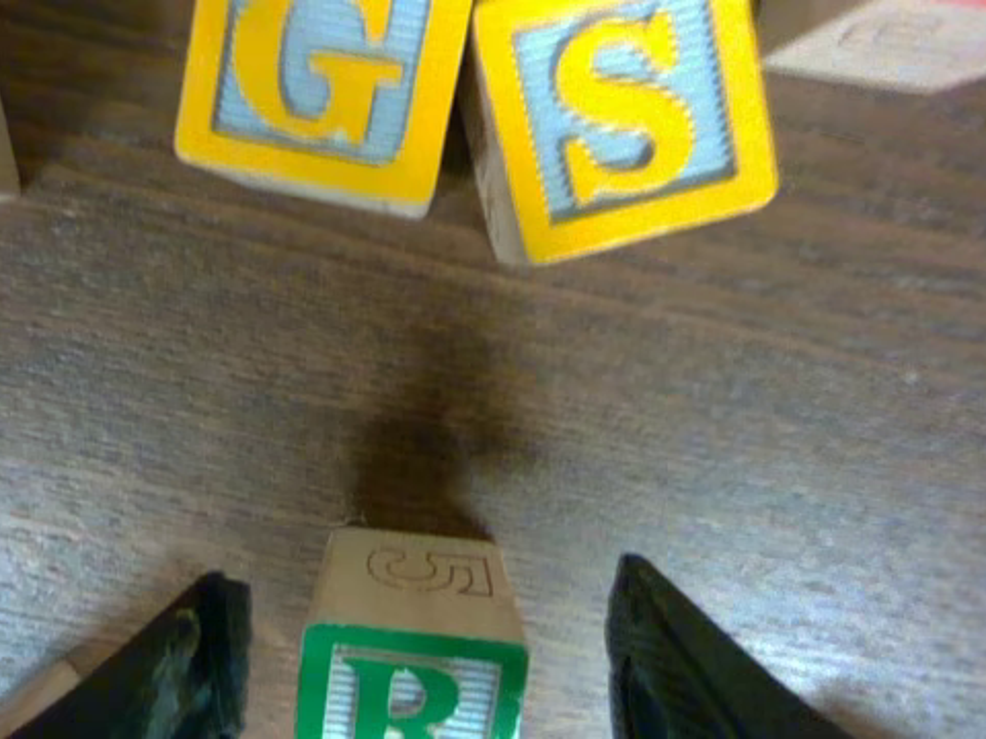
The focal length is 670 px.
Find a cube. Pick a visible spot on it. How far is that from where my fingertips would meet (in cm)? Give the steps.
Where the fingertips would meet: pixel (398, 606), depth ≈ 9.5 cm
Cube: pixel (415, 653), depth ≈ 8.5 cm
Ahead = object depth - fingertip depth = 8.5 - 9.5 = -1.0 cm
Right of the fingertips ≈ 0.2 cm
Down from the fingertips ≈ 0.2 cm
Total distance = √(ahead² + right² + down²) = √((-1.0)² + 0.2² + 0.2²) = 1.0 cm
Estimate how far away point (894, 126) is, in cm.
10.5
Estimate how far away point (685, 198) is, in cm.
7.5
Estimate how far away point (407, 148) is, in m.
0.074
